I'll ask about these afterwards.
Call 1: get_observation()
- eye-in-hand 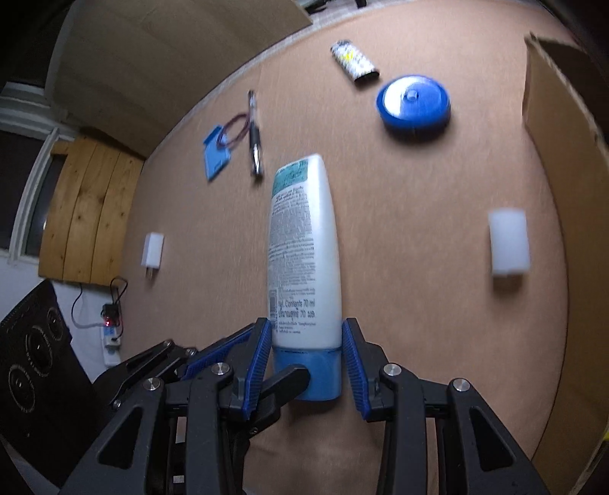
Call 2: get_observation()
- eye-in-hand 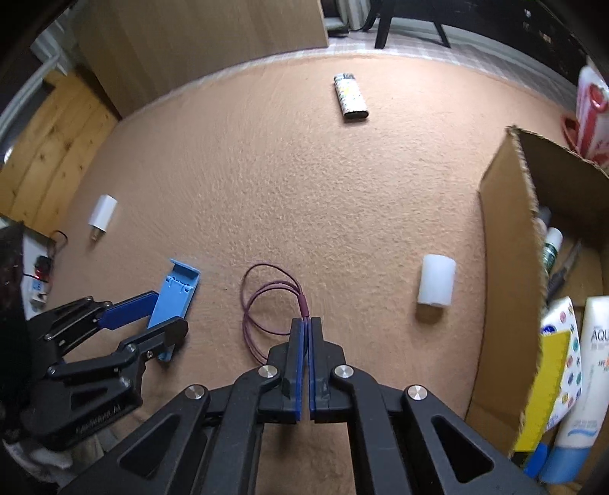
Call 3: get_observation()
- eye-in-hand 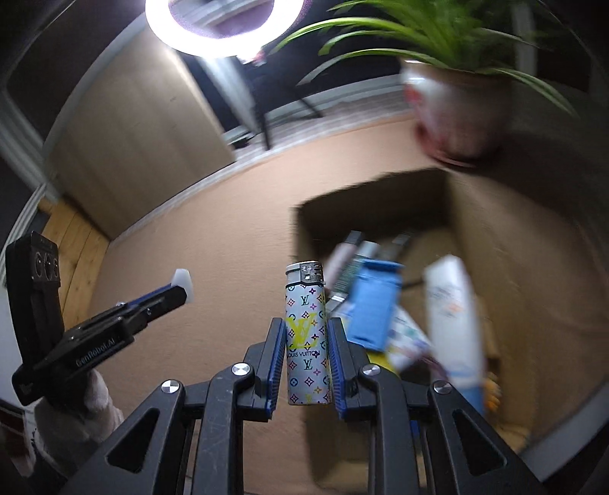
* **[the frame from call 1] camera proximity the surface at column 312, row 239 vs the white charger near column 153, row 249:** surface at column 312, row 239
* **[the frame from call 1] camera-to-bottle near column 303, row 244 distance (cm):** 11.8
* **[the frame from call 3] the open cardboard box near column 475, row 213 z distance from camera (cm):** 16.1
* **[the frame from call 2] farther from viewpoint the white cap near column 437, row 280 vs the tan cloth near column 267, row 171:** tan cloth
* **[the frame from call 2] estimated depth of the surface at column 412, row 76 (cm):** 18.7
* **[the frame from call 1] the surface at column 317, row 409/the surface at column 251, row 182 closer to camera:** surface at column 317, row 409
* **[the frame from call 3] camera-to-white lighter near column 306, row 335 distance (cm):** 11.3
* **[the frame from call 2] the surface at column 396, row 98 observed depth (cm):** 17.9
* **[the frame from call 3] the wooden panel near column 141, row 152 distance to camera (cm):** 41.2
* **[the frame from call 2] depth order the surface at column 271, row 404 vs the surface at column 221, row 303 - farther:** surface at column 221, row 303
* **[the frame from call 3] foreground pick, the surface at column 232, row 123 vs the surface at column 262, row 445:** surface at column 262, row 445
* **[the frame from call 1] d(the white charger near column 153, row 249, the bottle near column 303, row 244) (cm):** 26.8
